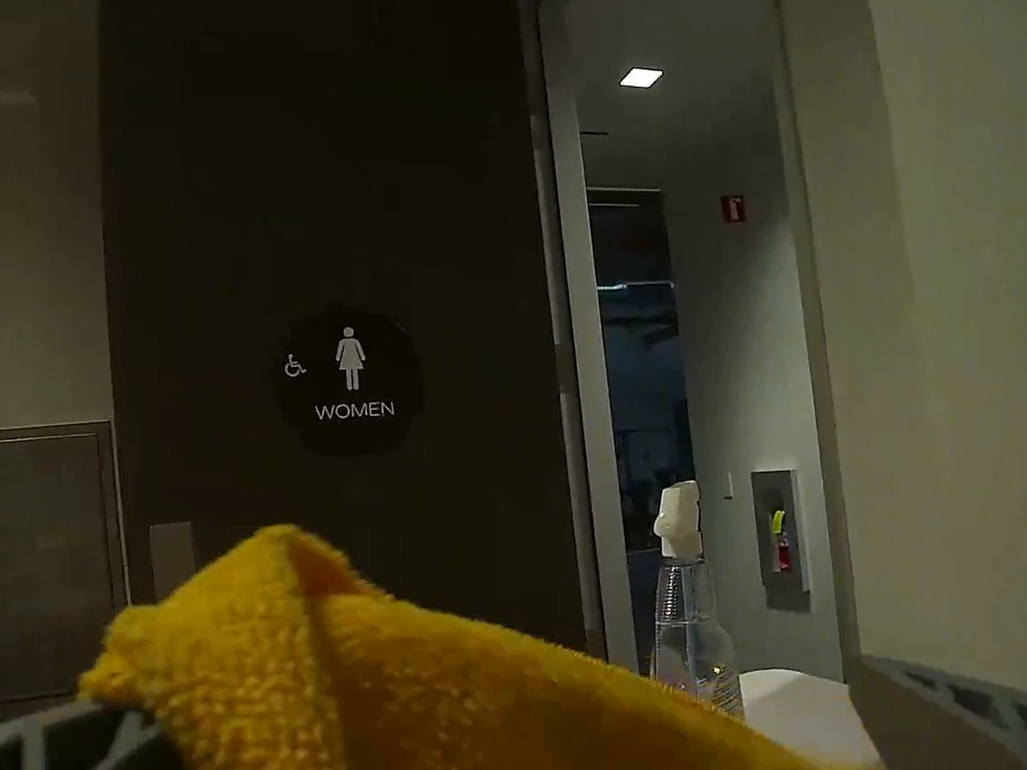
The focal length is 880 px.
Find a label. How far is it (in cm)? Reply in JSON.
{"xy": [350, 389], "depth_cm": 175.0}
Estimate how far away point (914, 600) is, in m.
1.01
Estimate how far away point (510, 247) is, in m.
1.94
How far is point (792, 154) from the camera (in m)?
1.15
